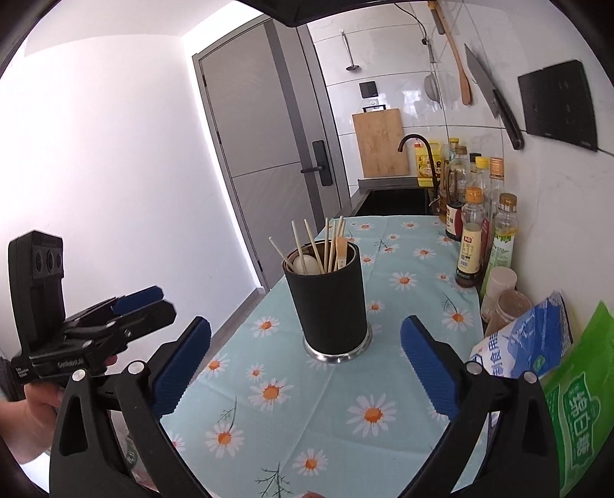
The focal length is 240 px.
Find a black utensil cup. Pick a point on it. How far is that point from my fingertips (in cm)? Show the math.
Where the fingertips would meet: at (306, 319), depth ≈ 12.9 cm
Black utensil cup: at (329, 301), depth ≈ 29.3 cm
Ahead = object depth - fingertip depth = 29.3 - 12.9 = 16.4 cm
Right of the fingertips ≈ 3.0 cm
Down from the fingertips ≈ 2.3 cm
Straight-line distance = sqrt(ahead^2 + right^2 + down^2) = sqrt(16.4^2 + 3.0^2 + 2.3^2) = 16.8 cm
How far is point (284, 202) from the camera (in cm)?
157.2
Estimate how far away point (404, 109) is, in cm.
94.8
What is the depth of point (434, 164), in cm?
96.3
